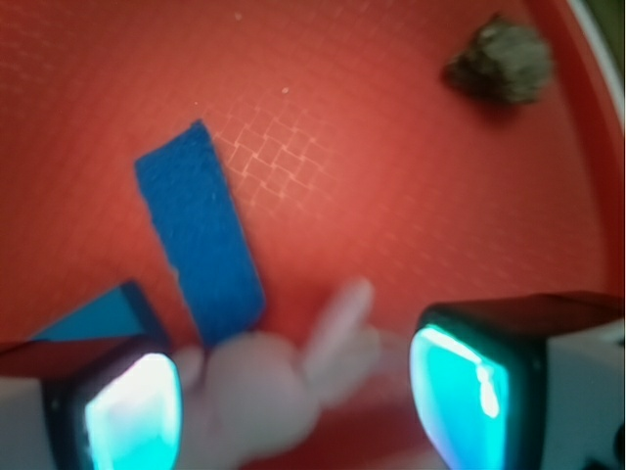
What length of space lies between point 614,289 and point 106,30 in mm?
248

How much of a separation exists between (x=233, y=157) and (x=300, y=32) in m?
0.058

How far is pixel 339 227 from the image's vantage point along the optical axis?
12.8 cm

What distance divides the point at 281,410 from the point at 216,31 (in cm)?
14.0

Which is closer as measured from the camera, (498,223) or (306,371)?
(306,371)

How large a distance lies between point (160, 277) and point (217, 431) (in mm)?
59

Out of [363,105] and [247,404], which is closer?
[247,404]

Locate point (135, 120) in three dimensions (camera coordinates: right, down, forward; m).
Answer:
(-0.063, -0.046, 0.122)

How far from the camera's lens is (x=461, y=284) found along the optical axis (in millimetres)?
131

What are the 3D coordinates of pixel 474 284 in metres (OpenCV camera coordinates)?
(0.073, 0.019, 0.131)

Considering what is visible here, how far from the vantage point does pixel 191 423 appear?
93mm

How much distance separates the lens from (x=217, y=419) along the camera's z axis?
3.67 inches

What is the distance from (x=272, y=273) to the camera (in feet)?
0.412

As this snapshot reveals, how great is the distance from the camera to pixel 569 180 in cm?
13.4

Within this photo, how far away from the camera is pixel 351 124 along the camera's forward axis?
0.128m

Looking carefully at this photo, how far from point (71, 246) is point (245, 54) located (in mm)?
101

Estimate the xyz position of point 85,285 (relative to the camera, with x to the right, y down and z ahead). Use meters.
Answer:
(-0.082, 0.018, 0.121)

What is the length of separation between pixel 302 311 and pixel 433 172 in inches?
3.04

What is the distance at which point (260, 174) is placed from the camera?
125mm

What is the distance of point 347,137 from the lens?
12.8cm

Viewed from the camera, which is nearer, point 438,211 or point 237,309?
point 237,309
